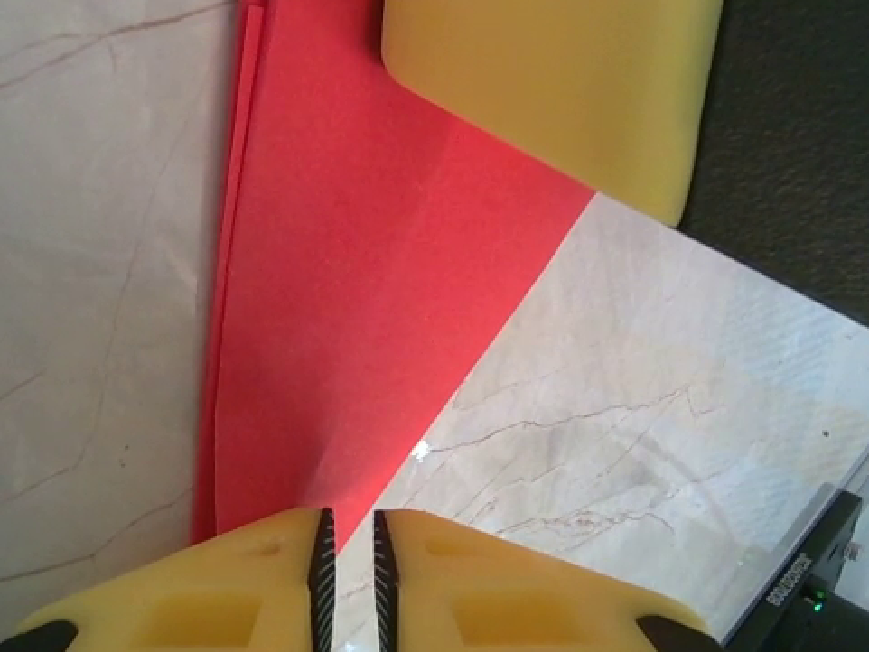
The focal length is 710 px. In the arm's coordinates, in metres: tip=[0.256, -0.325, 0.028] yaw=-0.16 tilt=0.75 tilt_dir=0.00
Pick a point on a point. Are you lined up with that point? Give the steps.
Point: at (358, 237)
Where the gripper would land, going straight down: (305, 508)
Error right in the picture ≈ 0.009 m
Error up in the picture ≈ 0.038 m
Picture right, in the arm's axes = (cos(yaw), sin(yaw)) = (cos(-0.16), sin(-0.16)) = (0.987, -0.159)
Picture up, in the arm's axes = (-sin(yaw), cos(yaw)) = (0.159, 0.987)
Move = error right × picture right + error up × picture up = 0.009 × (0.987, -0.159) + 0.038 × (0.159, 0.987) = (0.015, 0.036) m
Target = tip + move = (0.256, -0.325) + (0.015, 0.036) = (0.271, -0.289) m
Distance to move = √(0.015² + 0.036²) = 0.039 m
Lined up (within 0.02 m)? 0.039 ≥ 0.02, so no
